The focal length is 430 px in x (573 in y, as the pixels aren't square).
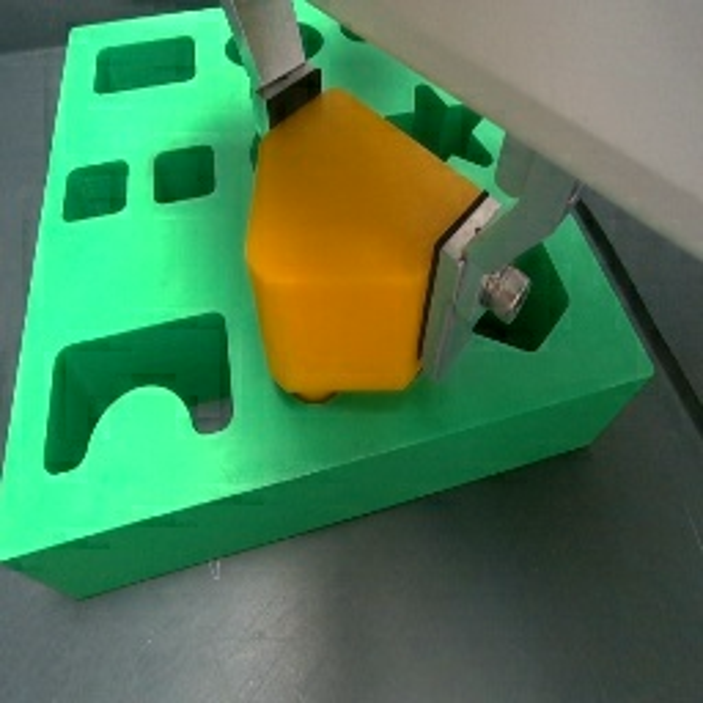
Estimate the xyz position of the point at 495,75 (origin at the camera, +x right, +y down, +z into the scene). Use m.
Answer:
(0.024, -0.033, 0.067)

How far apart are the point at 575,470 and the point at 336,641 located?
0.121 metres

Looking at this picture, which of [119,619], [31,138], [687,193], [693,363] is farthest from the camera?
[31,138]

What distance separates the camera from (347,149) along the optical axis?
14.4cm

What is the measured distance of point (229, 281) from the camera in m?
0.171

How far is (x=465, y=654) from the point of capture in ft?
0.537

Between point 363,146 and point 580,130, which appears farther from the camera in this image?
point 363,146

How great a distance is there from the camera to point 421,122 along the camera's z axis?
0.244m

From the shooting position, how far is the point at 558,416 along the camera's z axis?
16.1 centimetres

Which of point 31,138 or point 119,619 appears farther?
point 31,138

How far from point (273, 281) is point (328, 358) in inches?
1.17

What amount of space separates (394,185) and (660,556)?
6.49 inches

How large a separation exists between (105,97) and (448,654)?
0.253 m

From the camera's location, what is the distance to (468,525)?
184 mm

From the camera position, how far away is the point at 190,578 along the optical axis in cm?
17.2

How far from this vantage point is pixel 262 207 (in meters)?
0.131

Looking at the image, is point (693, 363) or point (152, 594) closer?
point (152, 594)

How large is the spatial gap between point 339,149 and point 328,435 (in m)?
0.072

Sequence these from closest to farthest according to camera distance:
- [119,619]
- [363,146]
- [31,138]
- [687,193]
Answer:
[687,193], [363,146], [119,619], [31,138]

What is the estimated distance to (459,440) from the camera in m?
0.154

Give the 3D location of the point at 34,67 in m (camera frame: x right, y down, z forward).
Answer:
(-0.225, -0.155, 0.309)

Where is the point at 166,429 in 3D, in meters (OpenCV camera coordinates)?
(-0.060, 0.020, 0.145)

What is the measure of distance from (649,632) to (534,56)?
183 millimetres
